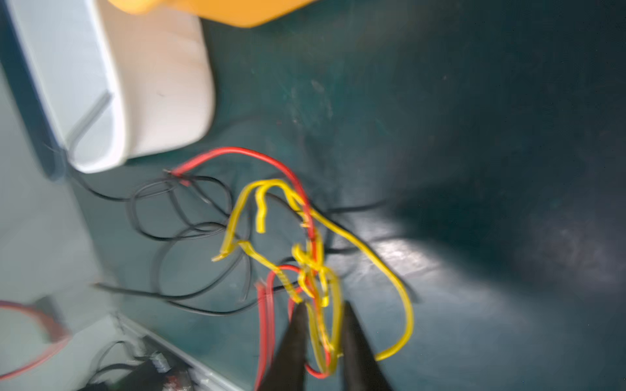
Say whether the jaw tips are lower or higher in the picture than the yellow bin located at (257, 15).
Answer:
lower
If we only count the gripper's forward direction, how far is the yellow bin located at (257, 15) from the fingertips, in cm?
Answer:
7.7 centimetres
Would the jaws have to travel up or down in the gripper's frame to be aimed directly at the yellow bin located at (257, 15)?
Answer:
up
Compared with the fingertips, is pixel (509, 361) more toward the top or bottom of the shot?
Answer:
bottom
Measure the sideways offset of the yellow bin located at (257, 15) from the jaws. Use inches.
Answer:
left 1.3 inches
